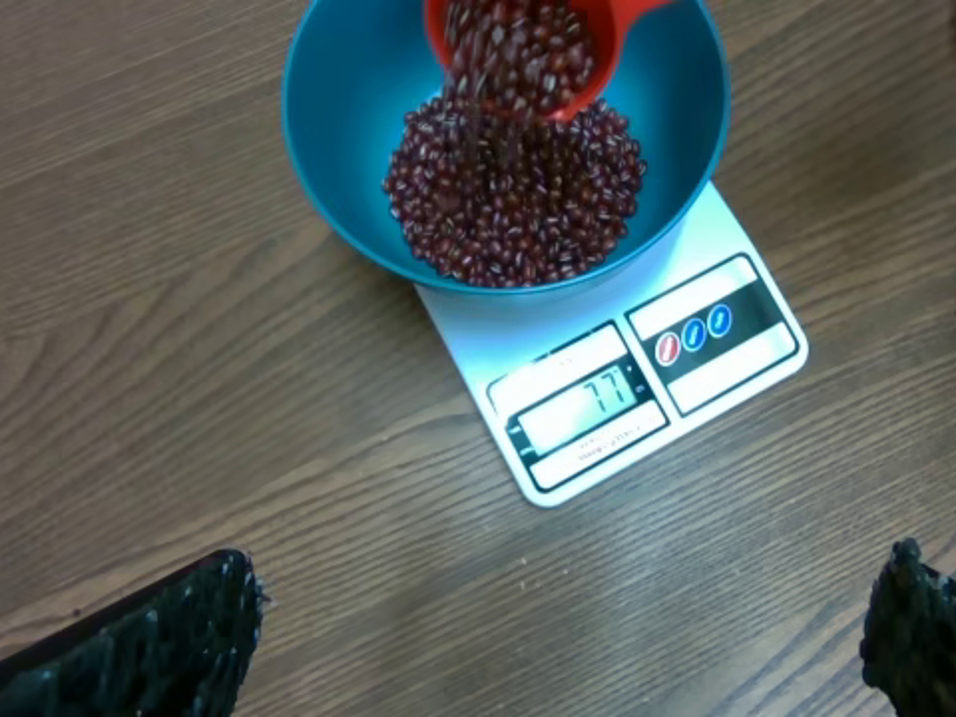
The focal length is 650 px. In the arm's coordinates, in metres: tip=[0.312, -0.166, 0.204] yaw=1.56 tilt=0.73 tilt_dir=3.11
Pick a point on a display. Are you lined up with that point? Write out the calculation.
Display: at (596, 399)
Spot straight below the gripper: (562, 558)
Offset right in the image ≈ 0.015 m
Offset up in the image ≈ 0.071 m
Image right, in the arm's axes = (cos(yaw), sin(yaw)) = (cos(1.56), sin(1.56)) = (0.011, 1.000)
Image up, in the arm's axes = (-sin(yaw), cos(yaw)) = (-1.000, 0.011)
Move = offset right * image right + offset up * image up = 0.015 * (0.011, 1.000) + 0.071 * (-1.000, 0.011) = (-0.071, 0.016) m
New position = tip + move = (0.312, -0.166) + (-0.071, 0.016) = (0.241, -0.150) m
Distance to move = sqrt((-0.071)^2 + 0.016^2) = 0.073 m
Lined up (within 0.02 m)? 0.073 >= 0.02, so no
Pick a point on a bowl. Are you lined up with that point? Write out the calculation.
Bowl: at (361, 72)
Spot straight below the gripper: (562, 558)
Offset right in the image ≈ -0.089 m
Offset up in the image ≈ 0.202 m
Image right, in the arm's axes = (cos(yaw), sin(yaw)) = (cos(1.56), sin(1.56)) = (0.011, 1.000)
Image up, in the arm's axes = (-sin(yaw), cos(yaw)) = (-1.000, 0.011)
Move = offset right * image right + offset up * image up = -0.089 * (0.011, 1.000) + 0.202 * (-1.000, 0.011) = (-0.203, -0.087) m
New position = tip + move = (0.312, -0.166) + (-0.203, -0.087) = (0.109, -0.253) m
Distance to move = sqrt((-0.203)^2 + (-0.087)^2) = 0.221 m
Lined up (within 0.02 m)? 0.221 >= 0.02, so no
